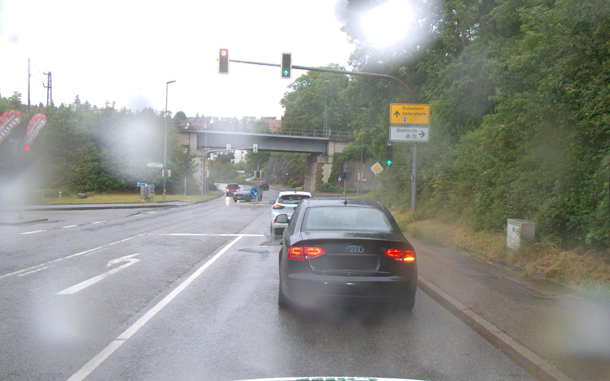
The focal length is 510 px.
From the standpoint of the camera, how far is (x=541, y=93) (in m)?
12.5

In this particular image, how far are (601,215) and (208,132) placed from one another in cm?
7035

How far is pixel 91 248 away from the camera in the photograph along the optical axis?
13.1m

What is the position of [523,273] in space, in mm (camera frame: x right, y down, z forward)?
(3948, 1520, 9476)

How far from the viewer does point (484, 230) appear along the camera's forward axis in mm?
14064

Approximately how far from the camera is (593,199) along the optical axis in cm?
918

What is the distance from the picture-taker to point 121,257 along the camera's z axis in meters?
11.2

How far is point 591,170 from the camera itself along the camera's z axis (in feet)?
31.0

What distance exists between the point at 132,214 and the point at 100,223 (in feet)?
22.5

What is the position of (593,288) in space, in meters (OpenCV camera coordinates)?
(4.18, 1.42, 7.55)

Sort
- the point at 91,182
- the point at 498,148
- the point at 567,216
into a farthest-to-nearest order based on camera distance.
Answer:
1. the point at 91,182
2. the point at 498,148
3. the point at 567,216

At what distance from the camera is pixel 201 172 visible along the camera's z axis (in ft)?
249

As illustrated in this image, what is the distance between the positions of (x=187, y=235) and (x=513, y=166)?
401 inches

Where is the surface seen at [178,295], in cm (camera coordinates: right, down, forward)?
(-183, 144, 714)

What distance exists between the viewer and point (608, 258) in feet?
28.9

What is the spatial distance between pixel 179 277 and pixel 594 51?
8691 millimetres

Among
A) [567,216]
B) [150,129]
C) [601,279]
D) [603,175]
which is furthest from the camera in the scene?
[150,129]

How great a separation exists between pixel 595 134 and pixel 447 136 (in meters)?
12.1

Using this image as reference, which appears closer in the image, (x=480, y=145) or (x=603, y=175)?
(x=603, y=175)

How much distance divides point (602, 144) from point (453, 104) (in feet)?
34.7

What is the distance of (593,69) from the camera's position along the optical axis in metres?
9.96

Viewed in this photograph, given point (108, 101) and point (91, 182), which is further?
point (108, 101)
